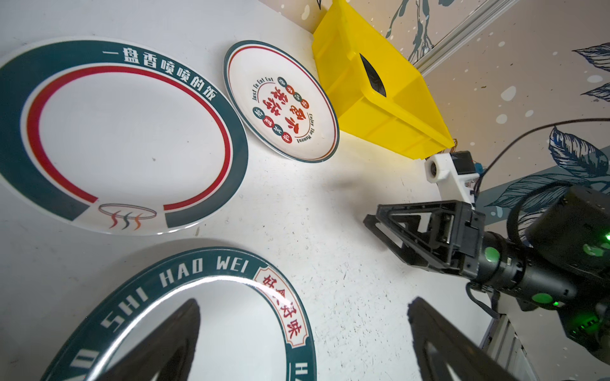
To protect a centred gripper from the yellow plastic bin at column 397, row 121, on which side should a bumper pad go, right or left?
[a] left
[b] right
b
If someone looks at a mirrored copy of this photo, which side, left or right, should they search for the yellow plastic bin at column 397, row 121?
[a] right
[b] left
b
